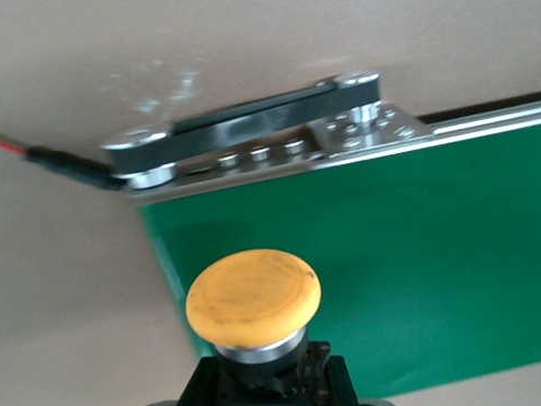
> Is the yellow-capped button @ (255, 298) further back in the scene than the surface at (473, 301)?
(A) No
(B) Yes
(A)
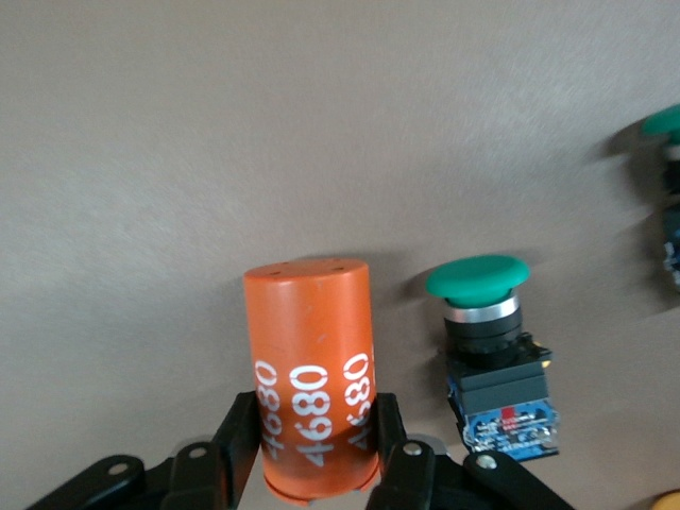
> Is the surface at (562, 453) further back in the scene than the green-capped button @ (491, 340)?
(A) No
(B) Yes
(B)
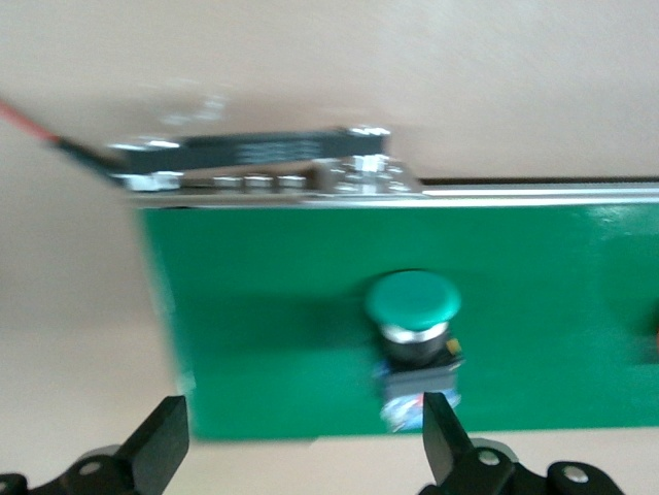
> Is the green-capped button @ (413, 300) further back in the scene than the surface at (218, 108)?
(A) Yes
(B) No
(B)
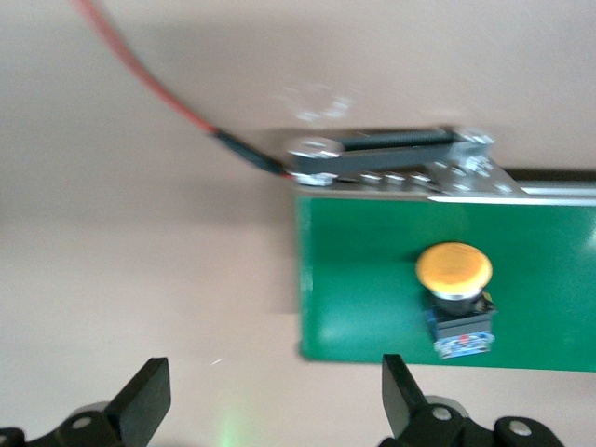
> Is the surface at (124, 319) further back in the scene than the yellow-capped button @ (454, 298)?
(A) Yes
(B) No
(A)
